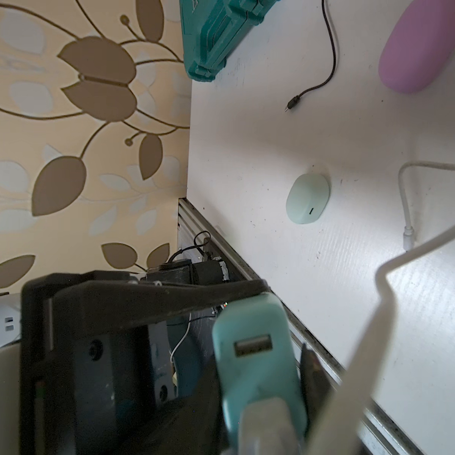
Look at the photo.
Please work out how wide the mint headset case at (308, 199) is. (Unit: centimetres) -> 4 cm
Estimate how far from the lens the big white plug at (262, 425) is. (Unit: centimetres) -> 7 cm
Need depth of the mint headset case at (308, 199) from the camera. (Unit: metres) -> 0.28 m
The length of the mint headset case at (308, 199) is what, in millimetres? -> 62 mm
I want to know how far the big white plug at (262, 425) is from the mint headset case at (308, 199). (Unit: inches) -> 9 in
